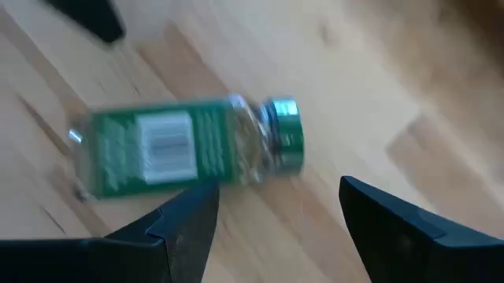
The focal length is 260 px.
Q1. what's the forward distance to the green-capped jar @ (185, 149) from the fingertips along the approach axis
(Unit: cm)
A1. 1.2

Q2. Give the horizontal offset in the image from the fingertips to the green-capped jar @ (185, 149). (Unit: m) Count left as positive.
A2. 0.043

